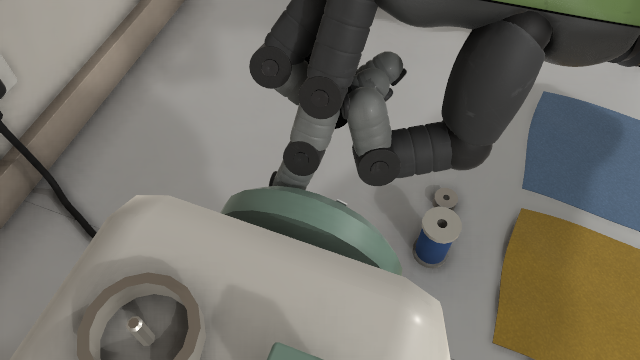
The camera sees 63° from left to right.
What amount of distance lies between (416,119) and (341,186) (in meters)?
0.110

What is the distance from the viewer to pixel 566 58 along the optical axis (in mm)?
186

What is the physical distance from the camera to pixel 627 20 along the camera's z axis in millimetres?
173

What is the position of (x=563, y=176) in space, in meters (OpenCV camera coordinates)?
(0.225, -0.003, 0.484)

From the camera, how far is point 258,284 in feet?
0.487

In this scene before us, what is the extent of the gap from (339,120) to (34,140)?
355mm

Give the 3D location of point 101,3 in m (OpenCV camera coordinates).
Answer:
(-0.208, -0.168, 0.497)

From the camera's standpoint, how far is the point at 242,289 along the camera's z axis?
0.484ft

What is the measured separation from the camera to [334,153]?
495 mm

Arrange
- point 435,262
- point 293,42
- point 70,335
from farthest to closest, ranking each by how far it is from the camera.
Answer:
point 435,262
point 293,42
point 70,335

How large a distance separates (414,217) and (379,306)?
0.320 metres

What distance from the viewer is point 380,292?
15.0 cm

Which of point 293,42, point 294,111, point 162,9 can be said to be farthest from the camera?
point 162,9

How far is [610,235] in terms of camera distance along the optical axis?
1.481 ft

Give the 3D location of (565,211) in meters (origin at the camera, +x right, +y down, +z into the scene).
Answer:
(0.218, 0.028, 0.464)

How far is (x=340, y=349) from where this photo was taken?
0.139 meters

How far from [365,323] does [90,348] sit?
0.232ft

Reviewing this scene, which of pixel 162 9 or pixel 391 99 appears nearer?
pixel 391 99

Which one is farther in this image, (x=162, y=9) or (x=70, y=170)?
(x=162, y=9)

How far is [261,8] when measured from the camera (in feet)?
1.996

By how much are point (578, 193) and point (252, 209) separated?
0.383m

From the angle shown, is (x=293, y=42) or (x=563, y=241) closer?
(x=293, y=42)

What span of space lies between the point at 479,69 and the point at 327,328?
3.88 inches
